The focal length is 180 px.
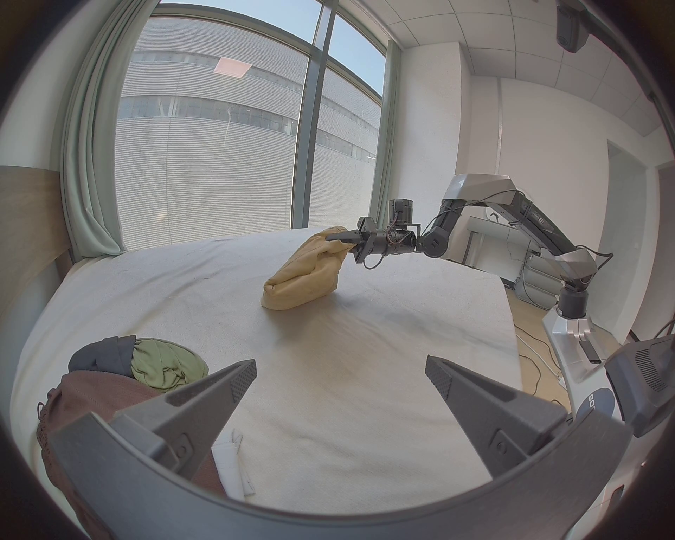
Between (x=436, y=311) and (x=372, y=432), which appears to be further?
(x=436, y=311)

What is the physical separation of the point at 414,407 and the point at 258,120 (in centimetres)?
167.3

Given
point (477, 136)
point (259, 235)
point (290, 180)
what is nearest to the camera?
point (259, 235)

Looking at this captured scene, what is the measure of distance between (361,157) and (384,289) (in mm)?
1793

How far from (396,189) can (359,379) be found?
209.3 cm

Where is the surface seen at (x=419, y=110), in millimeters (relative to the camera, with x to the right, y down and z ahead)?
(908, -1768, 1492)

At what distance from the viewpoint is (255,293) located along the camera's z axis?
0.484 m

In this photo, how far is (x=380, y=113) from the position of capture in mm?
1794

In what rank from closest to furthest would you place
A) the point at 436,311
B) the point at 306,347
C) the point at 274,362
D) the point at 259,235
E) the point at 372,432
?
the point at 372,432 → the point at 274,362 → the point at 306,347 → the point at 436,311 → the point at 259,235

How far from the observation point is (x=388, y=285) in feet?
2.076

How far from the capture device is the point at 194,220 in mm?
974

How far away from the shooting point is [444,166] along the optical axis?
156.6cm

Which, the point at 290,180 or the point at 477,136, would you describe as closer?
the point at 290,180

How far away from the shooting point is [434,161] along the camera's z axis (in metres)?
1.609

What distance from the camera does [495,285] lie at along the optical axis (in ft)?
2.522

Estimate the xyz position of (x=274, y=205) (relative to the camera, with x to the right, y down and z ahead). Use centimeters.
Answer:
(-51.4, -52.9, 138.5)

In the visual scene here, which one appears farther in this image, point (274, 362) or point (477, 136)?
point (477, 136)

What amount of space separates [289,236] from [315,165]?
0.739 m

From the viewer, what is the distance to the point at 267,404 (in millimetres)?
218

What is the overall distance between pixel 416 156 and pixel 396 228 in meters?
1.872

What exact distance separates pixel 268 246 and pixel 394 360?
0.803 m

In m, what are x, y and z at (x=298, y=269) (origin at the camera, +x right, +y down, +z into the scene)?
(-0.078, -0.002, 0.360)

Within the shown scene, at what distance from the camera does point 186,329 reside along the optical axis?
0.307m
